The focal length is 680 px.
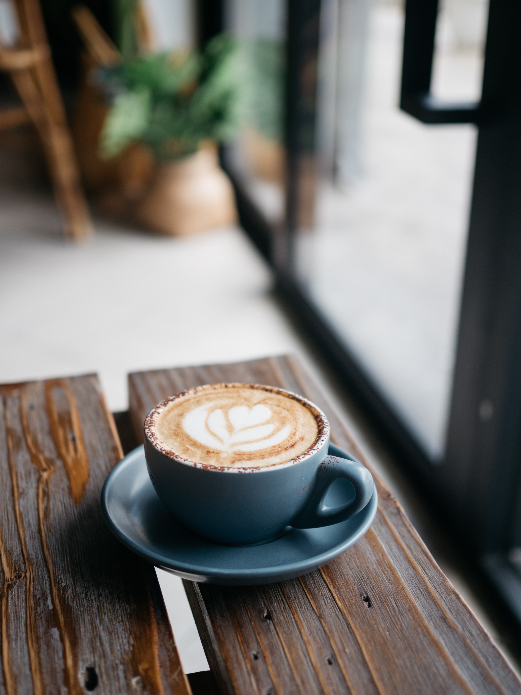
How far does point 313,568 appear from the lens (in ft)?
1.54

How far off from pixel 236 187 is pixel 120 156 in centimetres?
56

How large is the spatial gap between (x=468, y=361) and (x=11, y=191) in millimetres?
2578

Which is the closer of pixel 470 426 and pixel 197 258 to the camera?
pixel 470 426

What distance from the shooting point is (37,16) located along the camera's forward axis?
249 centimetres

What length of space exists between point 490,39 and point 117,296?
1.46 meters

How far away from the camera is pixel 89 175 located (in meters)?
3.08

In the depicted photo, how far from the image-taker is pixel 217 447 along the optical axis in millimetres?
491

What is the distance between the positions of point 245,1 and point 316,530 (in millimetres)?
2455

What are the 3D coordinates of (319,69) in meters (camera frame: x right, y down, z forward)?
(0.15, -0.72, 1.78)

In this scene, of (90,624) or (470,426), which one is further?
(470,426)

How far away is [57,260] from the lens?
7.82 feet

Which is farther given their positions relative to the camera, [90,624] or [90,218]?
[90,218]

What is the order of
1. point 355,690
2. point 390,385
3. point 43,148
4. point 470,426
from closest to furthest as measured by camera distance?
point 355,690 → point 470,426 → point 390,385 → point 43,148

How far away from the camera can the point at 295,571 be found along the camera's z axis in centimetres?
46

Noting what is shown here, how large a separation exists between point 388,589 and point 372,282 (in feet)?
4.33

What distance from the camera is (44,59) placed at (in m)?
2.53

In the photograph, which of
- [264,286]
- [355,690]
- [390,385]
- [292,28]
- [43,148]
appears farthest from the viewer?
[43,148]

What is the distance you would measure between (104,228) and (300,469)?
236 cm

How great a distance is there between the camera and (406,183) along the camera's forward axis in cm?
151

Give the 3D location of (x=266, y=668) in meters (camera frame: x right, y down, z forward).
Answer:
(0.00, 0.20, 0.42)

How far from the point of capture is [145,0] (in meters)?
2.81

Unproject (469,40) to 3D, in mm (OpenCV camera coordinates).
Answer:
(336, -492, 1096)
